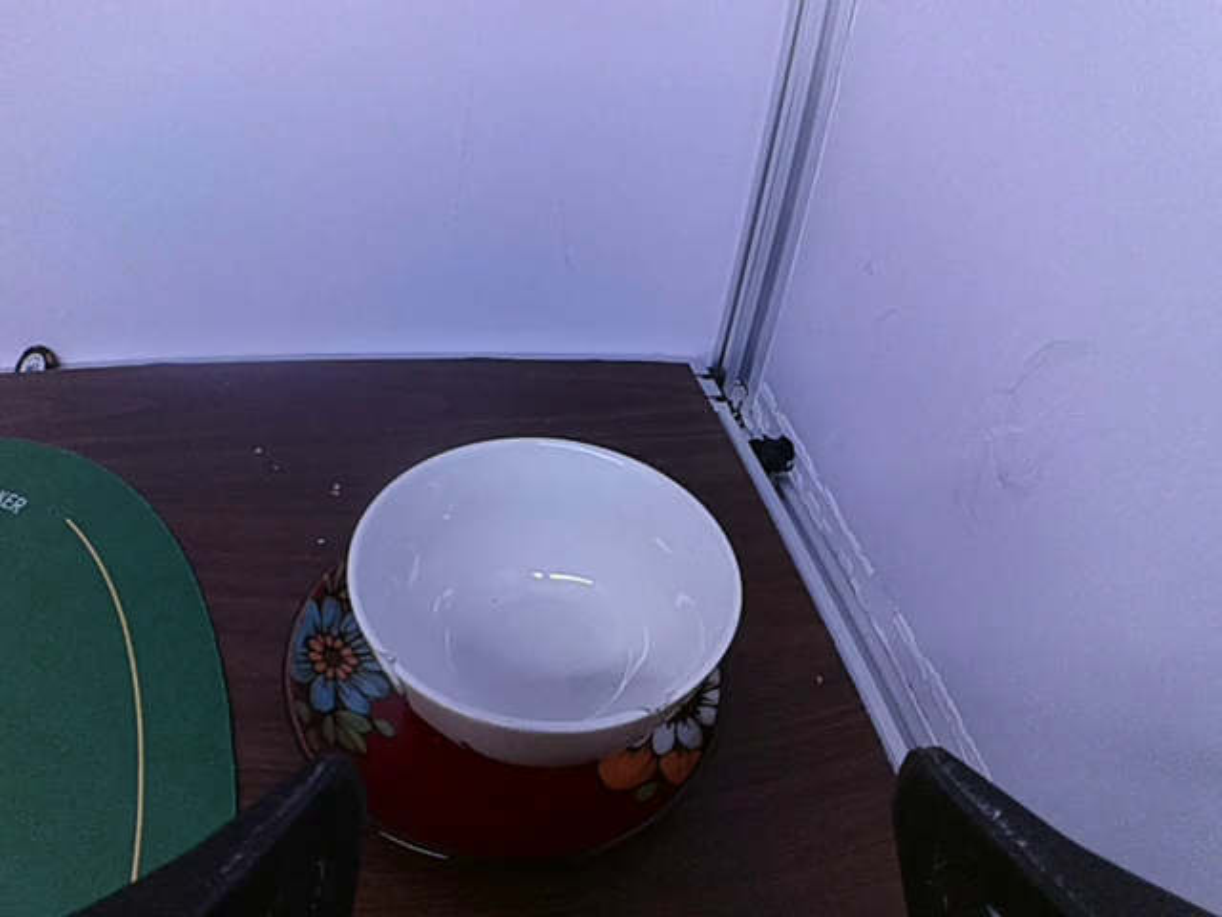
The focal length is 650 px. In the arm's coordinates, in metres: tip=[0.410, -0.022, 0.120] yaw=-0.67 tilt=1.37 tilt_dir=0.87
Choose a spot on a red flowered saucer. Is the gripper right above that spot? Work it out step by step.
Red flowered saucer: at (443, 801)
Spot straight below the gripper: below the image
Error right in the image ≈ -0.046 m
Error up in the image ≈ 0.040 m
Image right, in the arm's axes = (cos(yaw), sin(yaw)) = (cos(-0.67), sin(-0.67)) = (0.784, -0.621)
Image up, in the arm's axes = (-sin(yaw), cos(yaw)) = (0.621, 0.784)
Move = error right * image right + error up * image up = -0.046 * (0.784, -0.621) + 0.040 * (0.621, 0.784) = (-0.011, 0.060) m
Goal = tip + move = (0.410, -0.022) + (-0.011, 0.060) = (0.399, 0.038) m
Distance to move = sqrt((-0.011)^2 + 0.060^2) = 0.061 m
Lined up (within 0.02 m)? 0.061 >= 0.02, so no
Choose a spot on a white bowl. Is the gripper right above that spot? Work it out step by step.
White bowl: at (545, 591)
Spot straight below the gripper: below the image
Error right in the image ≈ -0.019 m
Error up in the image ≈ 0.115 m
Image right, in the arm's axes = (cos(yaw), sin(yaw)) = (cos(-0.67), sin(-0.67)) = (0.784, -0.621)
Image up, in the arm's axes = (-sin(yaw), cos(yaw)) = (0.621, 0.784)
Move = error right * image right + error up * image up = -0.019 * (0.784, -0.621) + 0.115 * (0.621, 0.784) = (0.057, 0.102) m
Goal = tip + move = (0.410, -0.022) + (0.057, 0.102) = (0.467, 0.080) m
Distance to move = sqrt(0.057^2 + 0.102^2) = 0.117 m
Lined up (within 0.02 m)? 0.117 >= 0.02, so no
